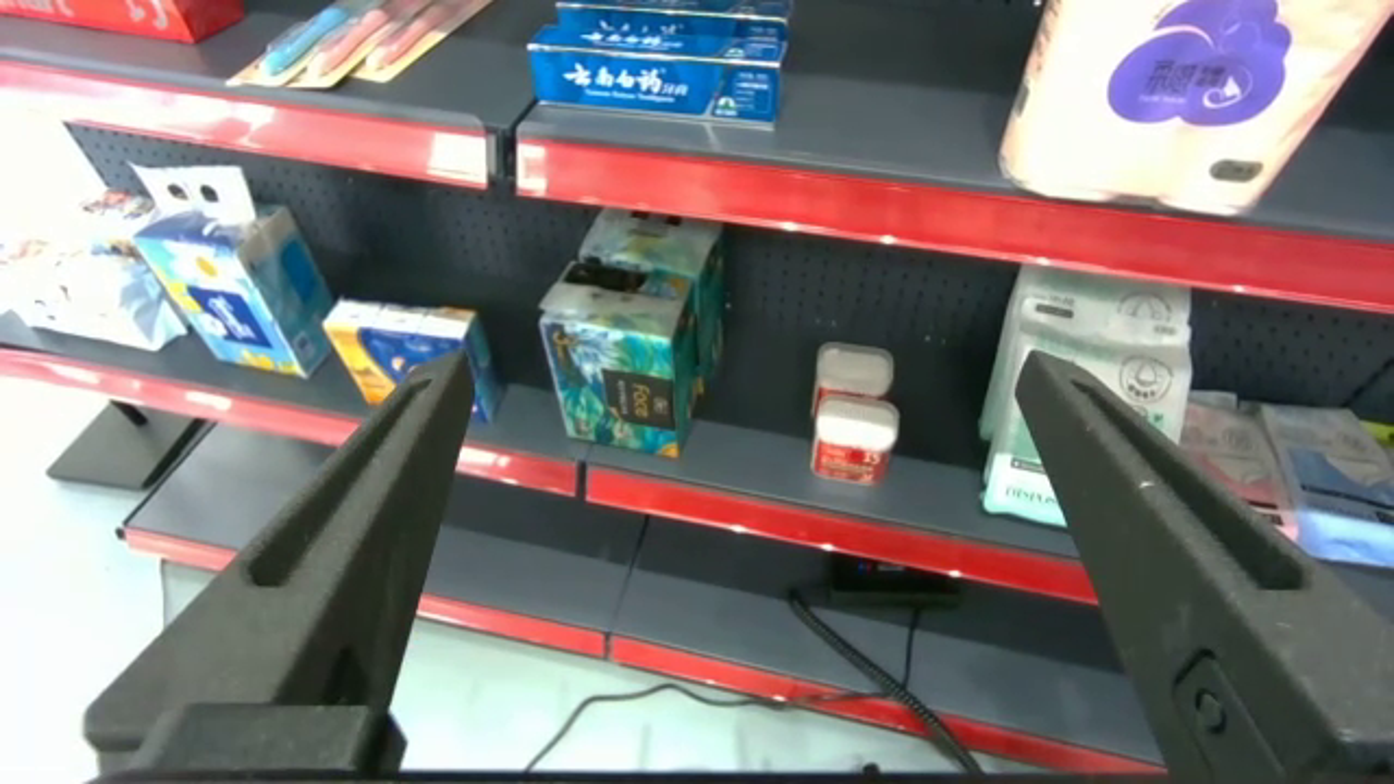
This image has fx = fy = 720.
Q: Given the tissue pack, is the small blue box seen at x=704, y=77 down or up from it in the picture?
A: up
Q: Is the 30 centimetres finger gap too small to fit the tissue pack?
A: No
